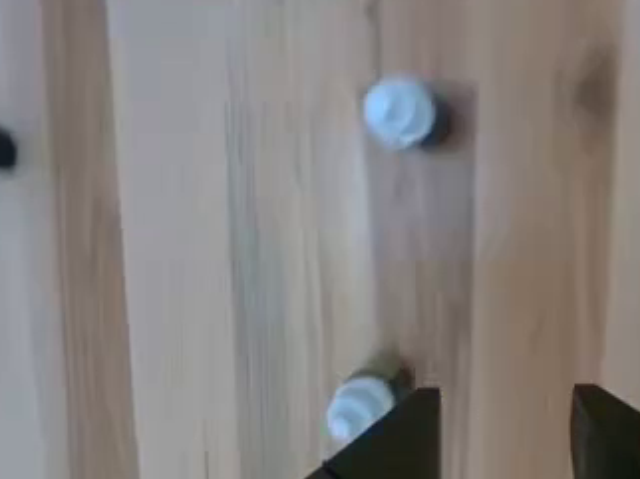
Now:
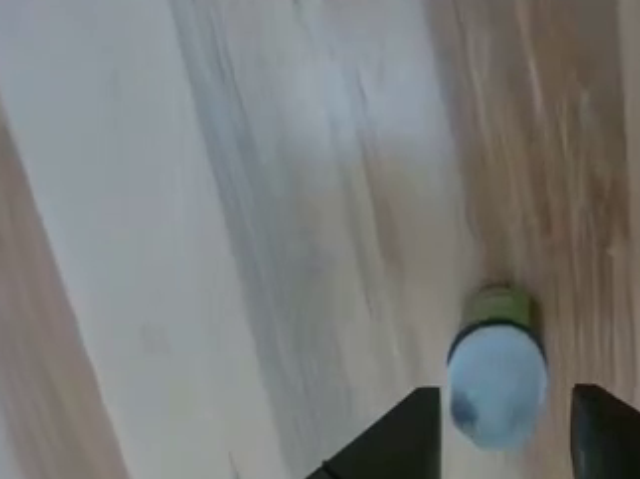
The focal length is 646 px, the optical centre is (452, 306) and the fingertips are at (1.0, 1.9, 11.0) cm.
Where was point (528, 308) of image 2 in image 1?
[402, 372]
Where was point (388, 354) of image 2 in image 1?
[316, 394]
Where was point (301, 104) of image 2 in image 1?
[290, 226]
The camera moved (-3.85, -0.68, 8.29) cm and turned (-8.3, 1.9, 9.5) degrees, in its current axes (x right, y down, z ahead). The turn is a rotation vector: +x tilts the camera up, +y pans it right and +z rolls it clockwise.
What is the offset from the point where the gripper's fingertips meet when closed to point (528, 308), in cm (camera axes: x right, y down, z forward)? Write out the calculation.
Match in image 1: (402, 372)
Lens distortion: small
Without the rotation = (402, 372) rotated by (8.3, -1.9, -9.5) degrees = (385, 288)
Disparity in x = 385 − 528 = -143 px
Pixels from centre = 385 − 452 = -67 px
Depth = (focal length × move right − pixels from centre × move ahead) ÷ disparity = (646 × (-3.85) − (-67) × 8.29) ÷ (-143) = (-2487.1 − (-555.43)) ÷ (-143) = -1931.67 ÷ (-143) = 13.5 cm
Right of the camera = (x − centre x) × depth ÷ focal length = (528 − 452) × 13.5 ÷ 646 = 1.6 cm
Down from the camera = (y − centre y) × depth ÷ focal length = (308 − 306) × 13.5 ÷ 646 = 0.0 cm
Offset = (right, down, depth) − fingertips = (1.6, 0.0, 13.5) − (1.0, 1.9, 11.0) = (0.6, -1.9, 2.5) cm
Between the fingers? no
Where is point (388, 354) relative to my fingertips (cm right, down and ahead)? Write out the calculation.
Match in image 1: (316, 394)
Lens distortion: small
Without the rotation = (316, 394) rotated by (8.3, -1.9, -9.5) degrees = (304, 323)
Disparity in x = 304 − 388 = -84 px
Pixels from centre = 304 − 452 = -148 px
Depth = (focal length × move right − pixels from centre × move ahead) ÷ disparity = (646 × (-3.85) − (-148) × 8.29) ÷ (-84) = (-2487.1 − (-1226.92)) ÷ (-84) = -1260.18 ÷ (-84) = 15.0 cm
Right of the camera = (x − centre x) × depth ÷ focal length = (388 − 452) × 15.0 ÷ 646 = -1.5 cm
Down from the camera = (y − centre y) × depth ÷ focal length = (354 − 306) × 15.0 ÷ 646 = 1.1 cm
Offset = (right, down, depth) − fingertips = (-1.5, 1.1, 15.0) − (1.0, 1.9, 11.0) = (-2.5, -0.8, 4.0) cm
Between the fingers? no
